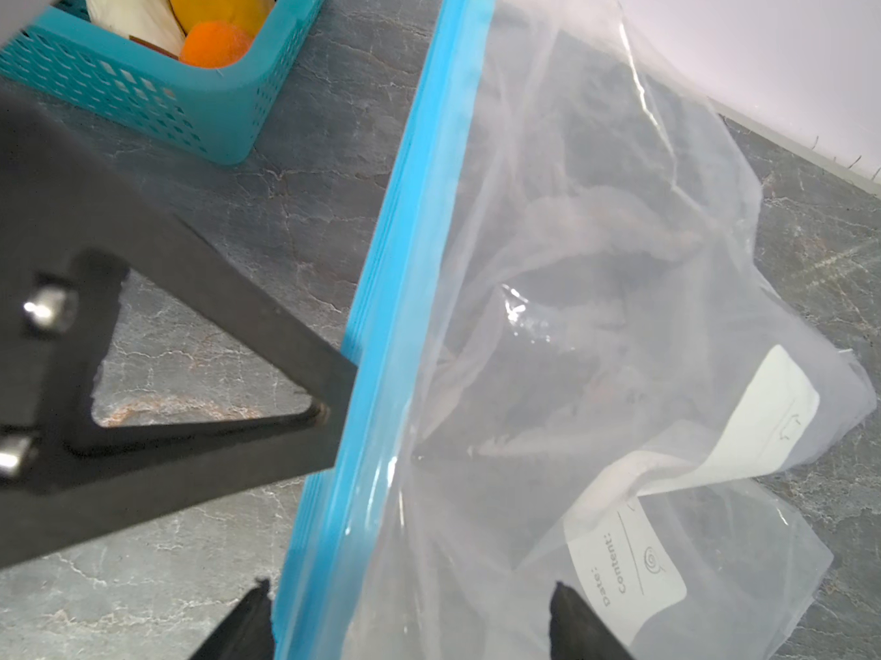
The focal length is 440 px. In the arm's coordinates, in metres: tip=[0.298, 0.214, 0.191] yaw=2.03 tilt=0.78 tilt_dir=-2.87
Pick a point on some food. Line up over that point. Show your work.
Food: pixel (215, 44)
Spot straight below the gripper: (350, 546)
Gap right in the image ≈ -0.090 m
Gap up in the image ≈ 0.251 m
Image right, in the arm's axes = (cos(yaw), sin(yaw)) = (cos(2.03), sin(2.03)) = (-0.443, 0.896)
Image up, in the arm's axes = (-sin(yaw), cos(yaw)) = (-0.896, -0.443)
Move = gap right × image right + gap up × image up = -0.090 × (-0.443, 0.896) + 0.251 × (-0.896, -0.443) = (-0.185, -0.192) m
New position = tip + move = (0.298, 0.214) + (-0.185, -0.192) = (0.113, 0.022) m
Length of the move = √((-0.185)² + (-0.192)²) = 0.267 m
Lined up already (within 0.02 m)? 0.267 ≥ 0.02, so no
